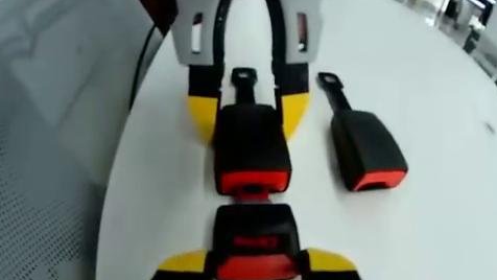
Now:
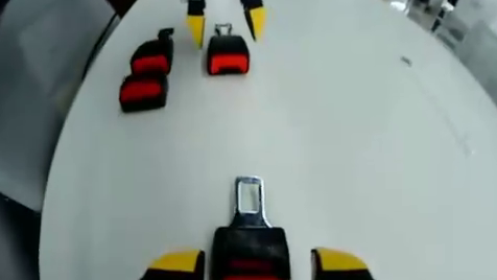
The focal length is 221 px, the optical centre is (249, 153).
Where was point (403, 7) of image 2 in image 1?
[432, 24]
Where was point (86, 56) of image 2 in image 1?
[114, 102]
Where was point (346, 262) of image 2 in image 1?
on the gripper
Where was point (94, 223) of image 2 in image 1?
out of view
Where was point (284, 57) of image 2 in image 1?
[414, 150]
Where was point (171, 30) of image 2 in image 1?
[254, 76]
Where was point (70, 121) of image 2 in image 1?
[106, 254]
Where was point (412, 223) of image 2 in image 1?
out of view
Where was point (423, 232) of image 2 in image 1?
out of view
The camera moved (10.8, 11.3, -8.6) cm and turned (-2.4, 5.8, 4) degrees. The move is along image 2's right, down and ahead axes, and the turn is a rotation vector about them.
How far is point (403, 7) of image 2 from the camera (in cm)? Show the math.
In image 1: (432, 24)
Lens distortion: too large to triangulate
Depth by eye ≈ 324.0 cm
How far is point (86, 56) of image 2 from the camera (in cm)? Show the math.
In image 1: (114, 102)
Lens distortion: too large to triangulate
Depth by eye ≈ 27.9 cm
